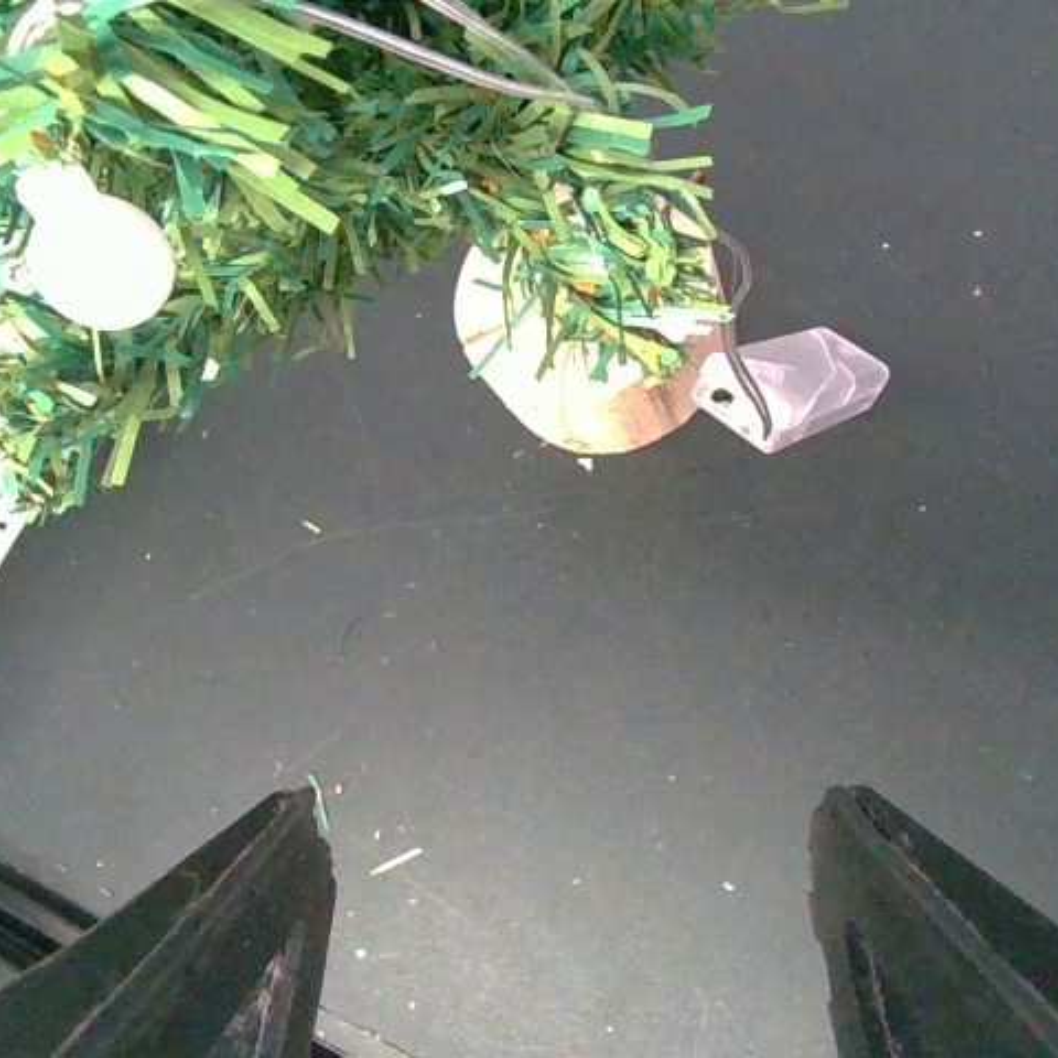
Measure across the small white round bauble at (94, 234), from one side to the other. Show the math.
Actual size ≈ 1.5 cm
Edge pixels: (49, 302), (120, 198)
Apparent size = √((120 - 49)² + (302 - 198)²) = 126 px
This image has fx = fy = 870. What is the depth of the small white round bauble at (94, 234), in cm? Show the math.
Distance = focal length · actual size / apparent size = 870 · 1.5 / 126 = 10.4 cm
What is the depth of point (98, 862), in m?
0.363
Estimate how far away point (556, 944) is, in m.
0.295
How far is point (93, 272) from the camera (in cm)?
10.0
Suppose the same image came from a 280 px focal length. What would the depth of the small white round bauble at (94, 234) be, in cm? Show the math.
Distance = focal length · actual size / apparent size = 280 · 1.5 / 126 = 3.3 cm
